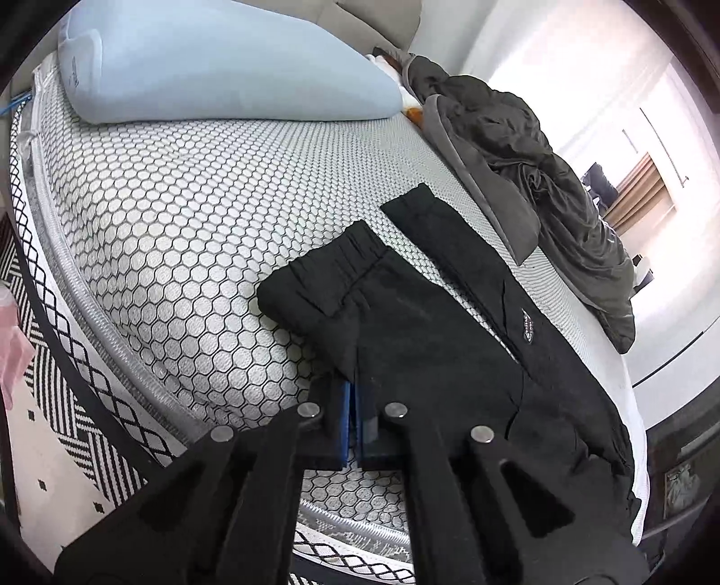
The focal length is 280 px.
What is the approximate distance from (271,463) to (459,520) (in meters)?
0.046

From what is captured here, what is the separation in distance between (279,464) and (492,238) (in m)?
0.552

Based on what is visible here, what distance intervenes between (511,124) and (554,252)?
0.544 meters

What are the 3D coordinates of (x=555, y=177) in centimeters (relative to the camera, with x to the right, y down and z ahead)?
(77.4, -44.1, 80.2)

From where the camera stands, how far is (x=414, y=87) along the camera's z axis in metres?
0.914

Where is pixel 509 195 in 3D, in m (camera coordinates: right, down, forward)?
(0.361, -0.224, 0.554)

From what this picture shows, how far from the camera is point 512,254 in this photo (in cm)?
51.8

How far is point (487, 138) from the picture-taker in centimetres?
79.0

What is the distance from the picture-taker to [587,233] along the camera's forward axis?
2.395 ft

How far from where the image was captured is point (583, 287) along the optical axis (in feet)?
2.445

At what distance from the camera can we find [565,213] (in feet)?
2.431

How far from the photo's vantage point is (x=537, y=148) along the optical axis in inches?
31.28

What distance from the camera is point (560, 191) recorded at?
2.521 ft
